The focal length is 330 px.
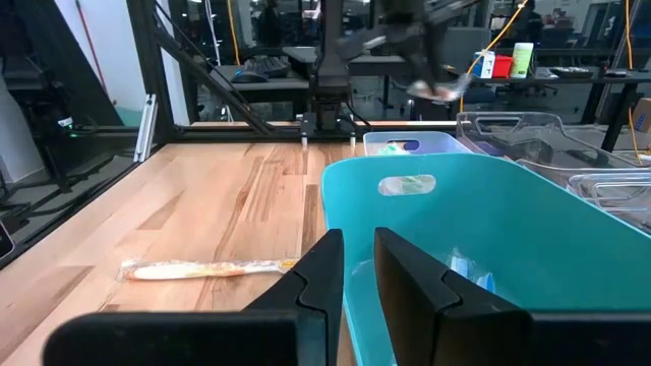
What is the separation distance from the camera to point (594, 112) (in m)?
3.652

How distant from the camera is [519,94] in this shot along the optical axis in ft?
11.399

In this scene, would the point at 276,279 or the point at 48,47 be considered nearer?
the point at 276,279

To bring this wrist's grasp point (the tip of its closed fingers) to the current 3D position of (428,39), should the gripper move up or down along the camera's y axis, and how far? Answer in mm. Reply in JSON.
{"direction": "up", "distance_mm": 178}

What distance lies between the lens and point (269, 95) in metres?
1.091

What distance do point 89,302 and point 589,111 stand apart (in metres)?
4.672

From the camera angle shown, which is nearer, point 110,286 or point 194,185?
point 110,286

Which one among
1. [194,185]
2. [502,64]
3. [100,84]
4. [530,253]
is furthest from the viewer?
[100,84]

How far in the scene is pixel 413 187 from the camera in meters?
0.336

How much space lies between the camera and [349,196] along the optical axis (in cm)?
31.5

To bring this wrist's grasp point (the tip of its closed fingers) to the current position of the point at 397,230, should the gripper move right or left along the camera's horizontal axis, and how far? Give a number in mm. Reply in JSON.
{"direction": "right", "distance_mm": 58}

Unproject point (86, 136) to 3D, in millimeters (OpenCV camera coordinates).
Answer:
(-538, -101, 720)

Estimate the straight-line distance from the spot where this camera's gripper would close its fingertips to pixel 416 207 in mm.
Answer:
246

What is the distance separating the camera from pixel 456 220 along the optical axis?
13.81 inches

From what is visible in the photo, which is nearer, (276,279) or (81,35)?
(276,279)

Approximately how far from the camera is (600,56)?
3399mm

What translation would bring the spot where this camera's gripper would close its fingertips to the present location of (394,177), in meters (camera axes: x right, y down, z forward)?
(0.051, -0.024, 0.217)

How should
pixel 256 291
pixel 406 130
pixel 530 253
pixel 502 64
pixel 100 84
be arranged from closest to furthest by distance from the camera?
pixel 530 253 → pixel 256 291 → pixel 406 130 → pixel 502 64 → pixel 100 84

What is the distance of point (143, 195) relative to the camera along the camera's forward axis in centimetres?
49.7

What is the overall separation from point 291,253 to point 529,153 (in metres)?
0.514

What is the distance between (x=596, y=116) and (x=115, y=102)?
5195 mm

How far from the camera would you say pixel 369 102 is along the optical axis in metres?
4.405

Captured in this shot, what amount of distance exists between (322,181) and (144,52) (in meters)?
0.574

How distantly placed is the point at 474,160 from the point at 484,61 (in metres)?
2.181

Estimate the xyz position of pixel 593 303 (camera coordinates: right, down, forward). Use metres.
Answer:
(0.188, 0.087, 0.234)

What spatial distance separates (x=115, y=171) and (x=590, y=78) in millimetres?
2750

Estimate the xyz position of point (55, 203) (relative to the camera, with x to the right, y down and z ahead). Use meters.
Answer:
(-0.377, 0.029, 0.447)
